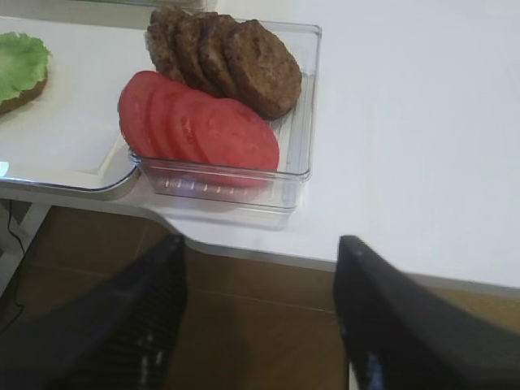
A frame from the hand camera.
Along the gripper frame's vertical axis, how far is the green lettuce leaf at (24, 54) from where the gripper points?
Answer: Aligning the fingers with the green lettuce leaf at (24, 54), as seen in the wrist camera, takes a vertical move of 0.040 meters up.
Which way, and how far, should the hand shift sideways to be centered on the green lettuce leaf at (24, 54)?
Answer: To line the gripper up with the green lettuce leaf at (24, 54), it needs to move 0.232 meters to the left.
In gripper-forward terms, how far away is the green lettuce leaf at (24, 54) from the tips?
Answer: The forward offset of the green lettuce leaf at (24, 54) from the gripper's fingertips along the tool axis is 0.311 meters.
